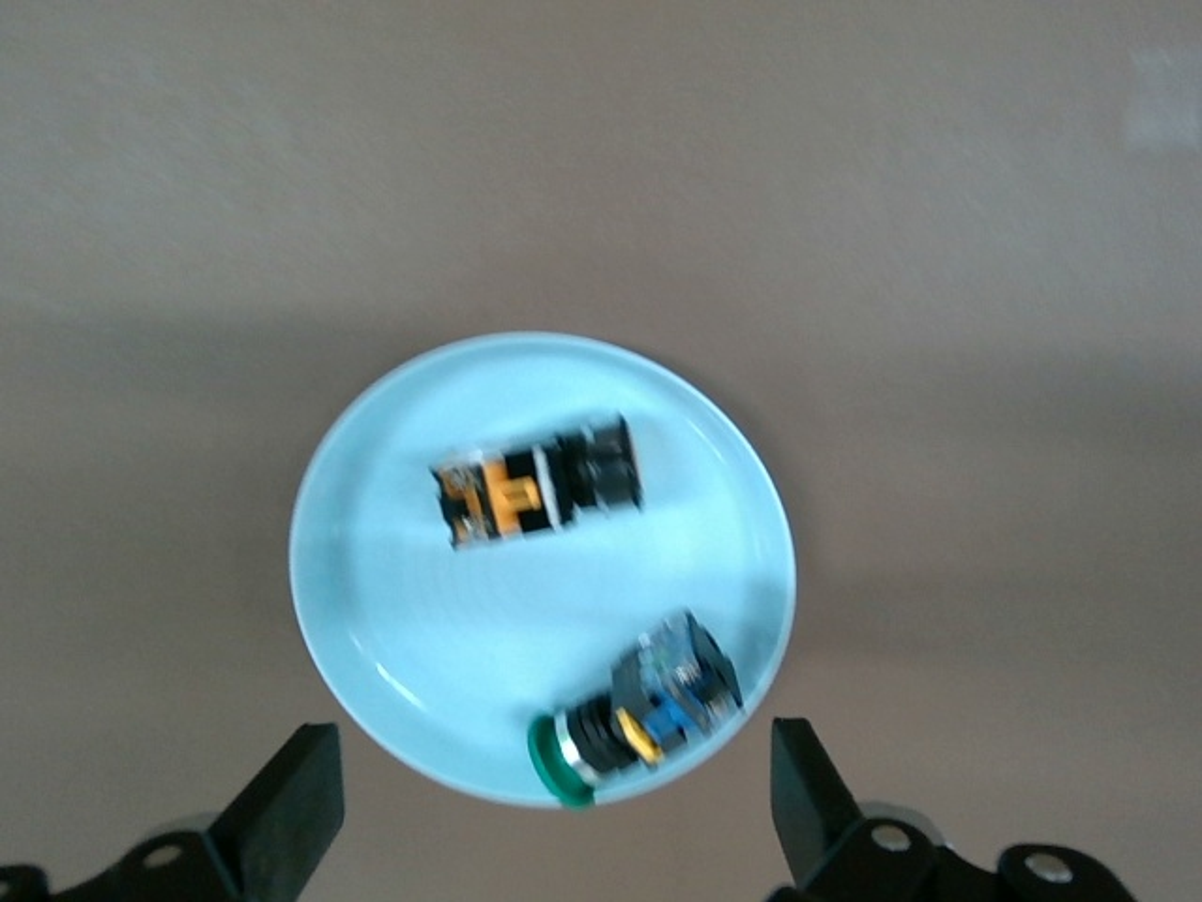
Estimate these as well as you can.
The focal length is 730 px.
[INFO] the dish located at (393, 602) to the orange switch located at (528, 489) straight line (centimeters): 9.2
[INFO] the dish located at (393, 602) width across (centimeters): 18.8
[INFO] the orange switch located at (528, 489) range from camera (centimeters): 23.8
